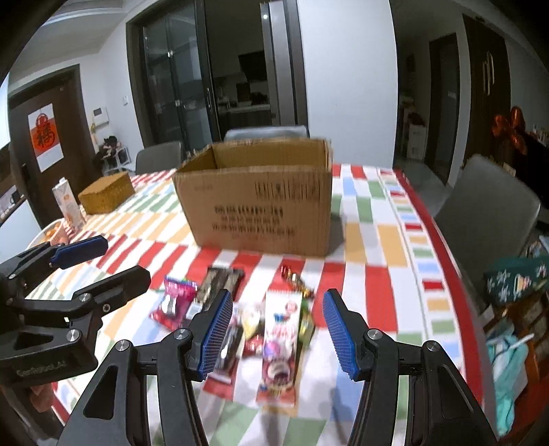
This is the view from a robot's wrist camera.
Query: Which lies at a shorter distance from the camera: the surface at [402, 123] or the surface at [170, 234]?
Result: the surface at [170, 234]
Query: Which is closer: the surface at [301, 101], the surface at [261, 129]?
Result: the surface at [261, 129]
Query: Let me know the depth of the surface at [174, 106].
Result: 1482mm
